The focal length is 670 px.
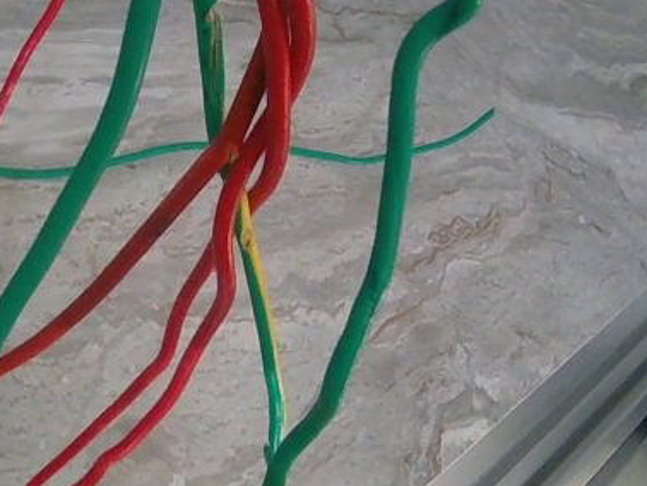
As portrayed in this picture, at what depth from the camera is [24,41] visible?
9.40 inches

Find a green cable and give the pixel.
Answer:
[380, 250]

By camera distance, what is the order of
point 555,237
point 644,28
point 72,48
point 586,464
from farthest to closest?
point 644,28 > point 555,237 > point 586,464 > point 72,48

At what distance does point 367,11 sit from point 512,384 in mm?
195

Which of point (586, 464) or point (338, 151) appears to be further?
point (586, 464)

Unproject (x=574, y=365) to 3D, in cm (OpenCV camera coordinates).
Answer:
(12.5, 6.2, 34.9)

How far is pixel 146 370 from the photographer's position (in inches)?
8.24

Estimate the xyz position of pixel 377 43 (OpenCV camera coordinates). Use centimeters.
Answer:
(2.6, -9.8, 34.1)

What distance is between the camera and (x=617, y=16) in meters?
0.48

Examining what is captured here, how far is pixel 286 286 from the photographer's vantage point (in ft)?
0.88

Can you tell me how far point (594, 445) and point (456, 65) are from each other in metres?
0.21

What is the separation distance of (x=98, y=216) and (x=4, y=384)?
2.64 inches

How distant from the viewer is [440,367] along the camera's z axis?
30.0cm

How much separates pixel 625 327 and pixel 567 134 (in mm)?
114

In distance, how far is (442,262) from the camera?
320 millimetres

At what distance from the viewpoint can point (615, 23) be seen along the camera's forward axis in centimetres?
47.6

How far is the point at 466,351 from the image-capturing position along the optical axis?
31.1cm

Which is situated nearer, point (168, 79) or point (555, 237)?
point (168, 79)
